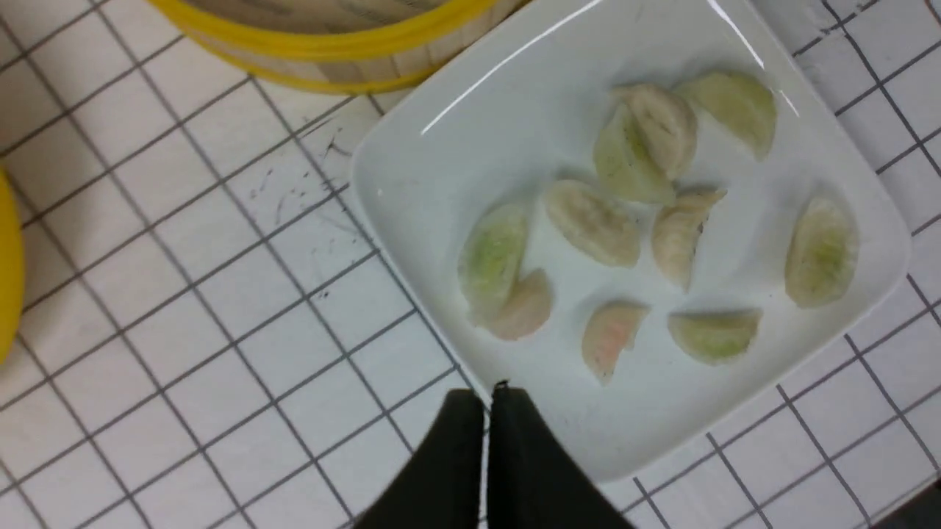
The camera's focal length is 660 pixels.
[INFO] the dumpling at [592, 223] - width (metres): 0.031
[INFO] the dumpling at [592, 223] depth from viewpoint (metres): 0.346
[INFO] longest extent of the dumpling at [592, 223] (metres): 0.058
